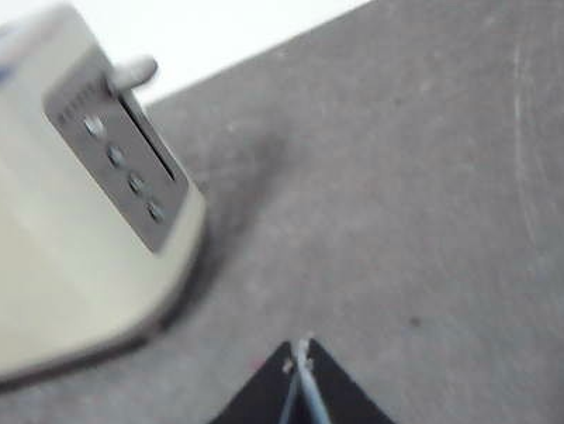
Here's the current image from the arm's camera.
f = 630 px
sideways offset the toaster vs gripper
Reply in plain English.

Just about 151 mm to the left.

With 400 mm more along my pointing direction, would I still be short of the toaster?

no

